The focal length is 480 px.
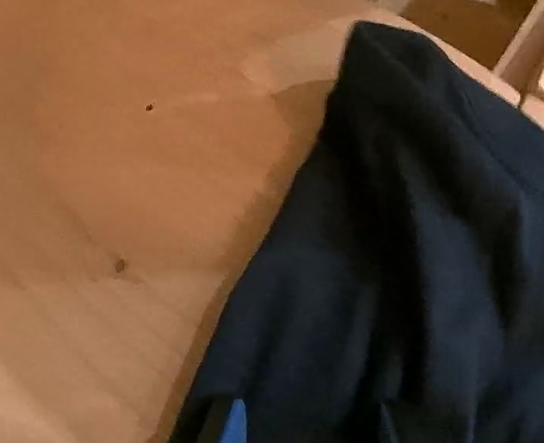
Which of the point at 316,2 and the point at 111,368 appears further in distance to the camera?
the point at 316,2

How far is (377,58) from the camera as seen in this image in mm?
174

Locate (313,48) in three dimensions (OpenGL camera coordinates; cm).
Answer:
(1.7, 7.7, -20.3)

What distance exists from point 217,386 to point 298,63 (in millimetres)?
138

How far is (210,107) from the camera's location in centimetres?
19.4

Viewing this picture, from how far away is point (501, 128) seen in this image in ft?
0.536

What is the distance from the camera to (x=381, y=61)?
173 mm

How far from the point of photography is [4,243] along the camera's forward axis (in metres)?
0.177

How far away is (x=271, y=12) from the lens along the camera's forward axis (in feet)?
0.701

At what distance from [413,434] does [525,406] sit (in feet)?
0.186

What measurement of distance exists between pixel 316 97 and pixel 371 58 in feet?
0.096

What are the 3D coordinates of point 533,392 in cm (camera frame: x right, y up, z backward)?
(8.0, -5.1, -12.4)

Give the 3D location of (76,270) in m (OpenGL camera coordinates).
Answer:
(-0.074, -0.017, -0.171)

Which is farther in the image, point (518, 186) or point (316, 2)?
point (316, 2)

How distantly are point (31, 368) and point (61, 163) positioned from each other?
84 mm

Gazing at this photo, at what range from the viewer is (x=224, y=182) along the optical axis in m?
0.180

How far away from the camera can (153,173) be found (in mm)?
184

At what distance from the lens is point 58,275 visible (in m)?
0.171

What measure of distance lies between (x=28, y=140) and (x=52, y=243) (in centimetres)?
5.5

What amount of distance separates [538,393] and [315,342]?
73 millimetres

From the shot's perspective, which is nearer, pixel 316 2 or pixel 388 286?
pixel 388 286
